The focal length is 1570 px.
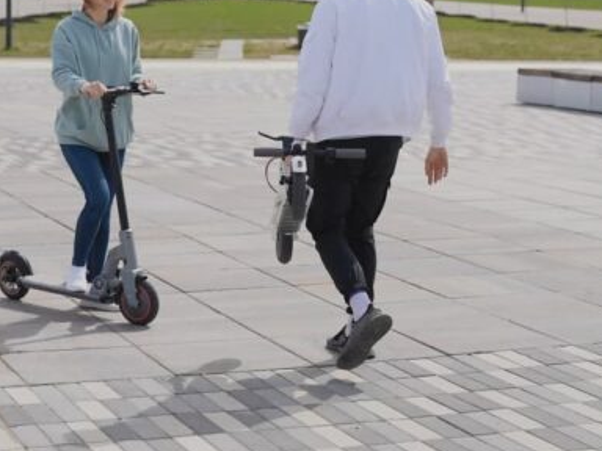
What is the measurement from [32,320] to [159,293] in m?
0.85

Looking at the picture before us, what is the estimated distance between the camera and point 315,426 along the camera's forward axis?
5.57 m

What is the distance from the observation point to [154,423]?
5548 mm

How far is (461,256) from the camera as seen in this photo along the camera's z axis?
30.1ft

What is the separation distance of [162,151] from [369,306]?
27.9 feet

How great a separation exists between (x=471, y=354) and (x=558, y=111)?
1377 cm

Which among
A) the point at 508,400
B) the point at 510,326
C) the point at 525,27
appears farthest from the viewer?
the point at 525,27

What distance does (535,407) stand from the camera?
5.89 m

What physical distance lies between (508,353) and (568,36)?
41.0 m

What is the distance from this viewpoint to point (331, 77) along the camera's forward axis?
6.23 meters

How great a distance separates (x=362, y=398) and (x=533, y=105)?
50.7ft

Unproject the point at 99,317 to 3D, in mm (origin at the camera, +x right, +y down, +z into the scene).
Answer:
(-953, 434, 7408)

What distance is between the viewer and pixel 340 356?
250 inches

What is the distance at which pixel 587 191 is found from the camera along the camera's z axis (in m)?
12.1

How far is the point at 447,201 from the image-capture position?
11495 mm

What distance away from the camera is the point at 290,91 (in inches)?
921

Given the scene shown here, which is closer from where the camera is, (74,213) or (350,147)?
(350,147)

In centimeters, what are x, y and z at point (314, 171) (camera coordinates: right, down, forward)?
(5, -22, 630)

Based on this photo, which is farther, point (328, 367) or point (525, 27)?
point (525, 27)

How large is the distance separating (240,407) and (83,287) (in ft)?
6.40

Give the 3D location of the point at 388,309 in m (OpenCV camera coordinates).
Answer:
(0.42, 0.40, 7.58)

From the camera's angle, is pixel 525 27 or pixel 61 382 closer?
pixel 61 382

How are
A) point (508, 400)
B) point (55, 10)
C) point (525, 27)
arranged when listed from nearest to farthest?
point (508, 400), point (525, 27), point (55, 10)
